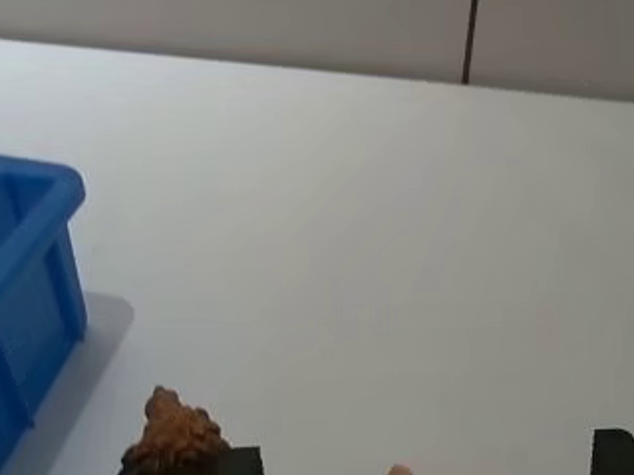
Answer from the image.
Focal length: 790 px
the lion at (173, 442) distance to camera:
21 centimeters
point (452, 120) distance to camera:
49 centimeters
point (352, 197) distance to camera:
42 centimeters
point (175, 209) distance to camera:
42 centimeters
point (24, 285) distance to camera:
29 centimeters
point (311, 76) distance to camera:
53 centimeters
